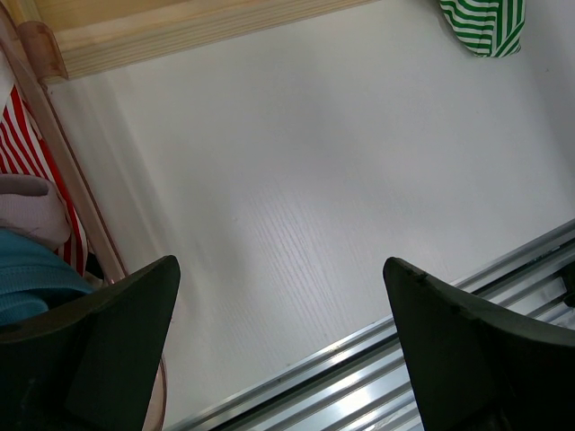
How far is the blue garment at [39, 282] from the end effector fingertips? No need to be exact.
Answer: Distance is 0.19 m.
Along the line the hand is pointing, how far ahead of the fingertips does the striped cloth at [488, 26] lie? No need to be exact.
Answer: Roughly 0.34 m ahead of the tips.
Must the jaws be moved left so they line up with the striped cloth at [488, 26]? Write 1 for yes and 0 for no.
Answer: 0
